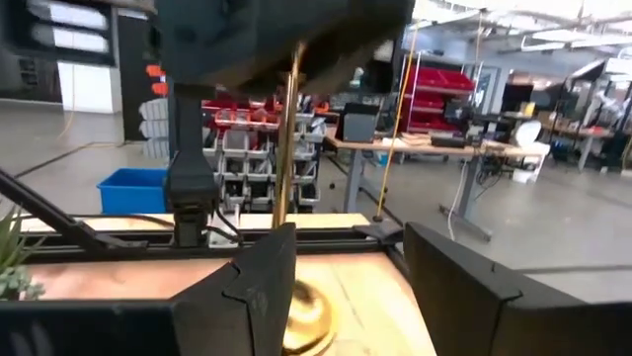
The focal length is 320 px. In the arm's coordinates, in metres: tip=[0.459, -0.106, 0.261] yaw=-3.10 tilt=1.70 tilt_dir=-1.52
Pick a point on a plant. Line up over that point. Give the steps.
Plant: at (16, 286)
Where the gripper would land: (348, 234)
Offset right in the picture ≈ -0.333 m
Offset up in the picture ≈ 0.216 m (as if seen from straight overhead; perspective puts the point's pixel below the landing spot)
Picture right, in the arm's axes = (cos(yaw), sin(yaw)) = (cos(-3.10), sin(-3.10)) = (-0.999, -0.042)
Picture up, in the arm's axes = (-sin(yaw), cos(yaw)) = (0.042, -0.999)
Move = offset right × picture right + offset up × picture up = -0.333 × (-0.999, -0.042) + 0.216 × (0.042, -0.999) = (0.342, -0.202) m
New position = tip + move = (0.459, -0.106) + (0.342, -0.202) = (0.801, -0.308) m
Distance to move = √(0.342² + (-0.202)²) = 0.397 m
Lined up before moving (within 0.02 m)? 0.397 ≥ 0.02, so no
